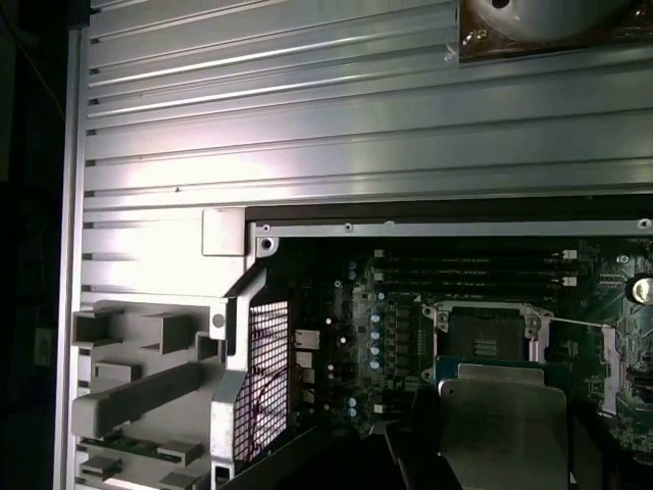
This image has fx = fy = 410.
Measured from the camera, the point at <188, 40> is 449 millimeters away.
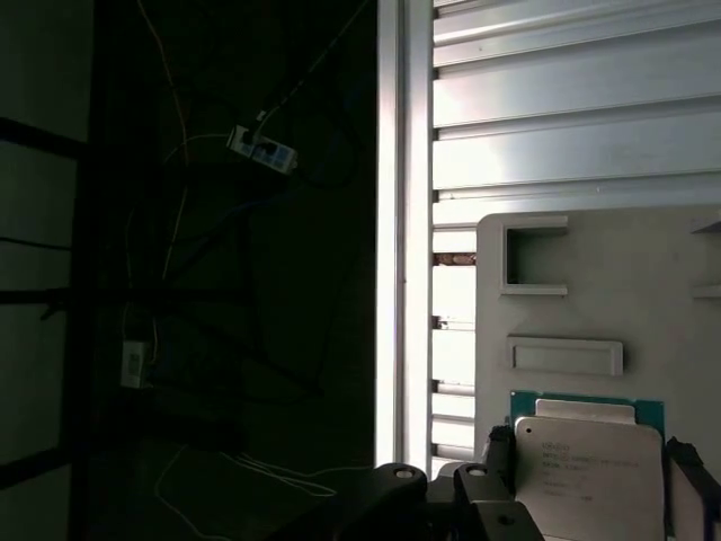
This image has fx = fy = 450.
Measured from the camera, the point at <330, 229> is 1130 millimeters away.
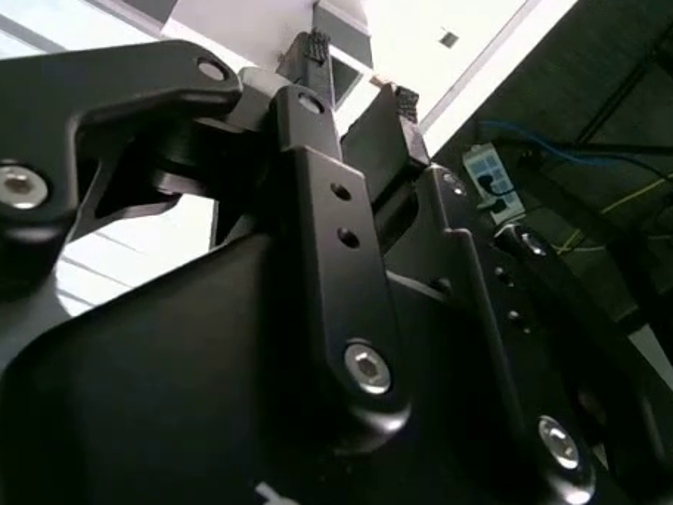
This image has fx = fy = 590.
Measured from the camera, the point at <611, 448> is 101 millimeters away.
